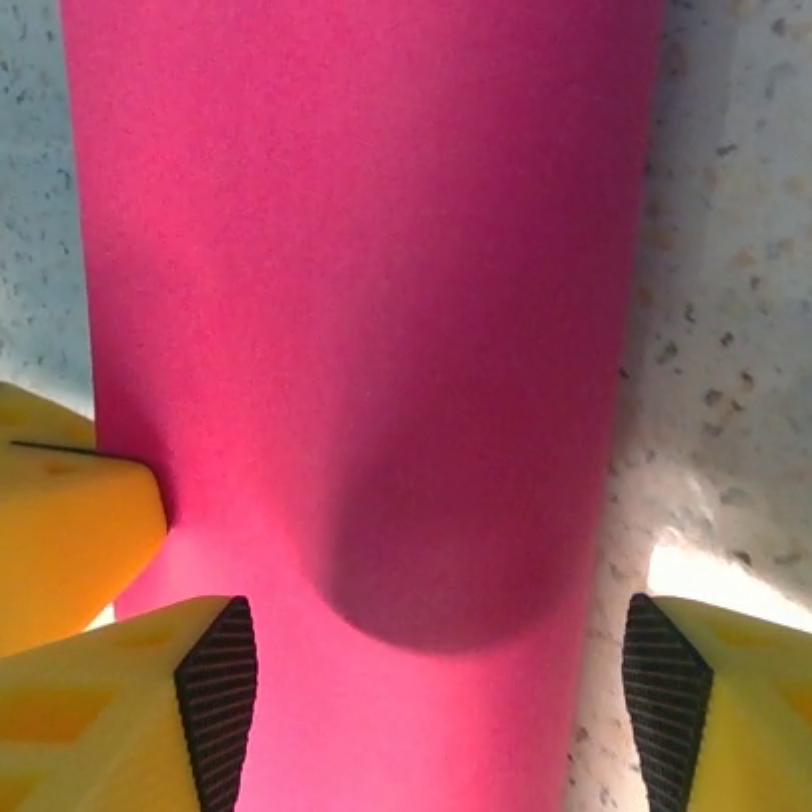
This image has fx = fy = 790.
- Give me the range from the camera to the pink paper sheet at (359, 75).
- ~8cm
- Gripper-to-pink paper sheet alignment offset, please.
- 1cm to the left and 6cm up
